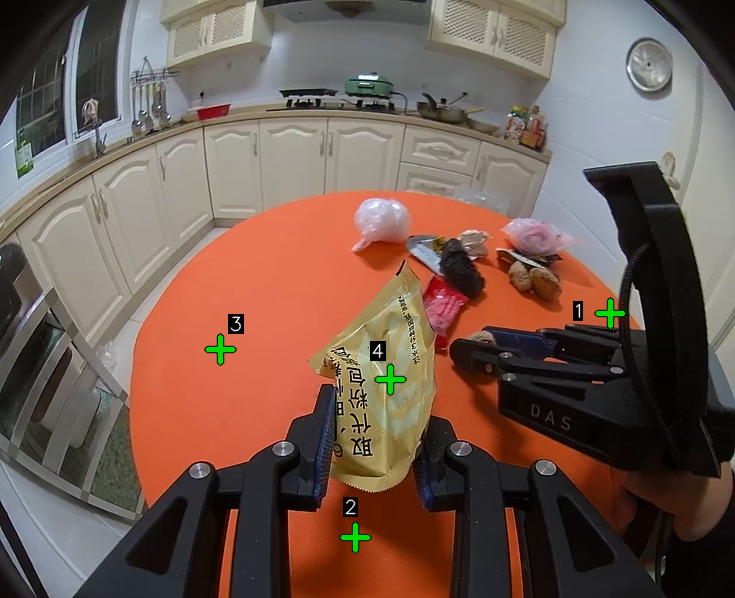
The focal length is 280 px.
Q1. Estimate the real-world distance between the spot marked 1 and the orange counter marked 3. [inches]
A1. 17.0

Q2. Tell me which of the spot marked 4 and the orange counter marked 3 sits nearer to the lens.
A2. spot marked 4

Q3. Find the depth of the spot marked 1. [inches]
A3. 11.0

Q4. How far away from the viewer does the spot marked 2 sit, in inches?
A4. 4.8

